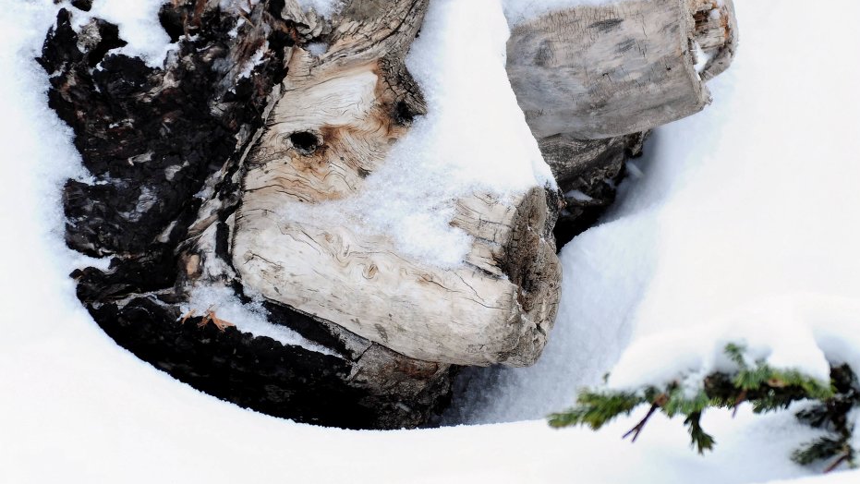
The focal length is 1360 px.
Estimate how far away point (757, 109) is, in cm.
173.7
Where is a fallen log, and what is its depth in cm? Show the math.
Pixel: (316, 147)
Edge pixels: (66, 235), (704, 102)
Span in pixels = sqrt((704 - 66)**2 + (235 - 102)**2) = 652 px
True span ~ 63.9 cm
Distance from the camera = focal length * true span / span in pixels = 1360 * 63.9 / 652 = 133.3 cm
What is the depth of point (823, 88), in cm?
172.3
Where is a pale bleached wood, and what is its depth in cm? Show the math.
Pixel: (368, 262)
Edge pixels: (265, 132), (538, 356)
Span in pixels = sqrt((538 - 265)**2 + (356 - 132)**2) = 353 px
True span ~ 34.6 cm
Distance from the camera = focal length * true span / span in pixels = 1360 * 34.6 / 353 = 133.3 cm
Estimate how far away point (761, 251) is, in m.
1.559
